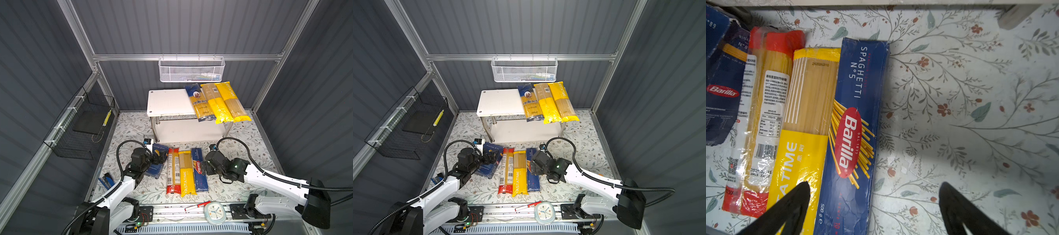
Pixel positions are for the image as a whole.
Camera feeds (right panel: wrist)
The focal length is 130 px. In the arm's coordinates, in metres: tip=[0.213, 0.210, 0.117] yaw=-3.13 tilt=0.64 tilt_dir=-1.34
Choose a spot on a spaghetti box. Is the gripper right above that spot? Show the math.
Spaghetti box: at (856, 81)
Spot straight below the gripper: (884, 161)
Error right in the picture ≈ -0.032 m
Error up in the picture ≈ 0.102 m
Picture right, in the arm's axes = (cos(yaw), sin(yaw)) = (cos(-3.13), sin(-3.13)) = (-1.000, -0.012)
Picture up, in the arm's axes = (-sin(yaw), cos(yaw)) = (0.012, -1.000)
Move = error right × picture right + error up × picture up = -0.032 × (-1.000, -0.012) + 0.102 × (0.012, -1.000) = (0.033, -0.102) m
New position = tip + move = (0.213, 0.210) + (0.033, -0.102) = (0.246, 0.108) m
Distance to move = √(0.033² + (-0.102)²) = 0.107 m
Lined up (within 0.02 m)? 0.107 ≥ 0.02, so no
